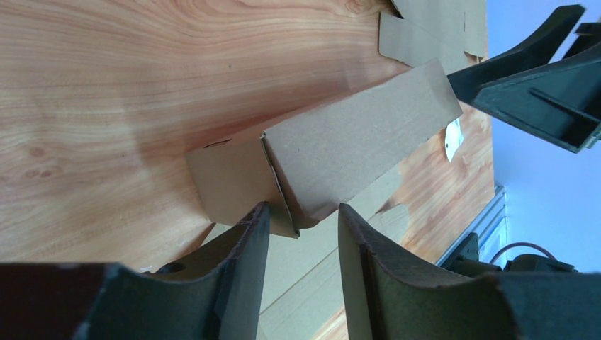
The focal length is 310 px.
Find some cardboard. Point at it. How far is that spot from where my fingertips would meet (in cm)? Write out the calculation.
Where the fingertips would meet: at (302, 208), depth ≈ 14.9 cm
Cardboard: at (341, 141), depth ≈ 15.7 cm
Forward = object depth − fingertip depth = 15.7 − 14.9 = 0.8 cm
Right of the fingertips ≈ 1.9 cm
Down from the fingertips ≈ -3.4 cm
Straight-line distance = √(forward² + right² + down²) = √(0.8² + 1.9² + (-3.4)²) = 4.0 cm
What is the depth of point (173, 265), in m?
0.075
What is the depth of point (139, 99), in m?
0.179
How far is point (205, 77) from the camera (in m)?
0.206
